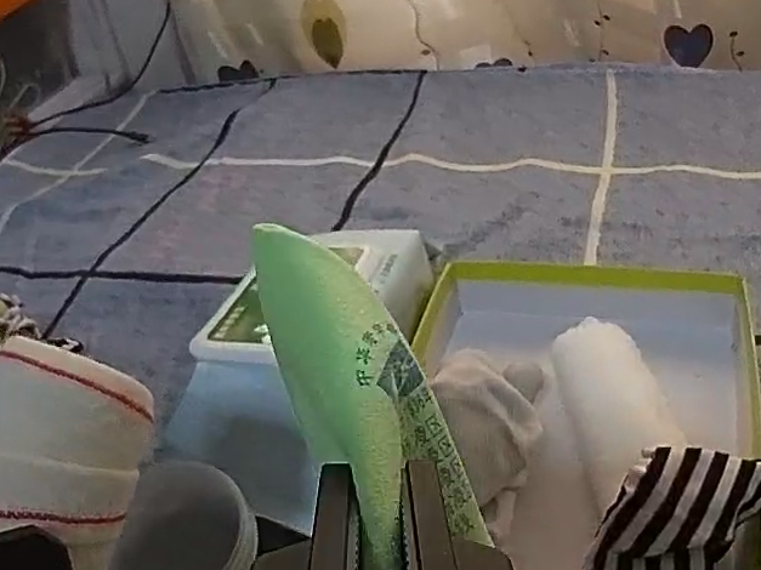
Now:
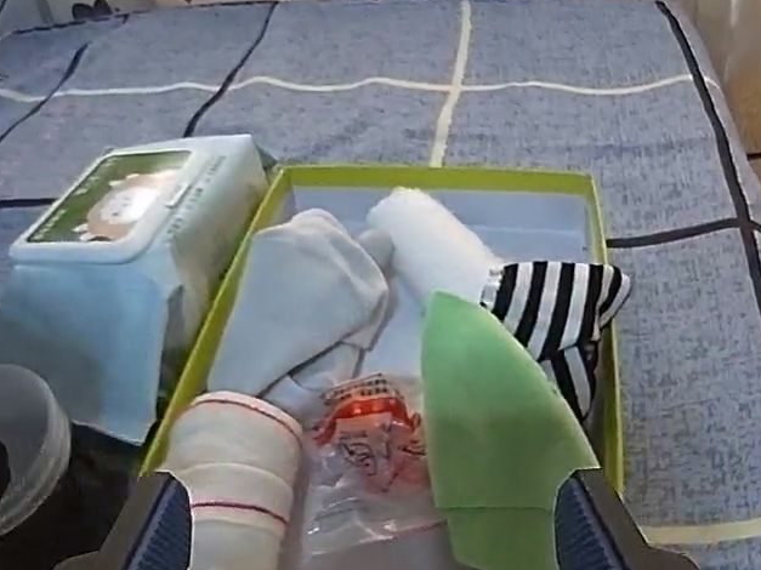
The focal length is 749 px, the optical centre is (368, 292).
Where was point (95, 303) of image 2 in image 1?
[279, 405]
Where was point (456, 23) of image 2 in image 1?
[604, 100]
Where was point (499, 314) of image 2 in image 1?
moved
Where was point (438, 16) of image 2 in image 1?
[586, 92]
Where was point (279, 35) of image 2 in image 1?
[430, 109]
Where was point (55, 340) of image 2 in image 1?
[238, 437]
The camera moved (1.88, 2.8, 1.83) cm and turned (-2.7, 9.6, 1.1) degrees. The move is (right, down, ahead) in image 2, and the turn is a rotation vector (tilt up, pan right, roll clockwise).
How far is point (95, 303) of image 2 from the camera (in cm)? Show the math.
Match in image 1: (279, 405)
Lens distortion: too large to triangulate
Estimated depth: about 26.3 cm
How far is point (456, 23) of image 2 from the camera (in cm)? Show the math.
Match in image 1: (604, 100)
Lens distortion: too large to triangulate
Estimated depth: about 55.6 cm
